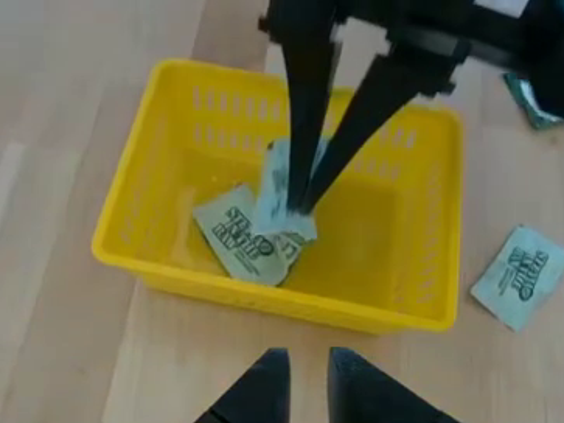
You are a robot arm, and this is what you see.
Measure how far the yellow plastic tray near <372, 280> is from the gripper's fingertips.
6.6 in

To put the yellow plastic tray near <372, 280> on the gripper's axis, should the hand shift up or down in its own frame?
down

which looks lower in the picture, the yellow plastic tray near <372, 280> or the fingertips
the fingertips

